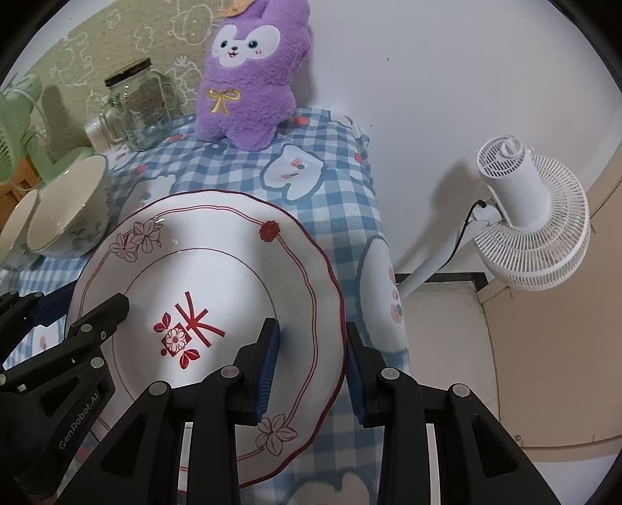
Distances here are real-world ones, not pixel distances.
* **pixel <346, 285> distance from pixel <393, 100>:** 13.4 in
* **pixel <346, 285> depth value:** 7.4 in
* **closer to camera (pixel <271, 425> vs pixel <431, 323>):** pixel <271, 425>
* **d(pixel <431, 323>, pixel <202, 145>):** 40.6 in
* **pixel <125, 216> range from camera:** 8.2 in
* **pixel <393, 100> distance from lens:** 12.4 in
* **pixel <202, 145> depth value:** 10.8 in
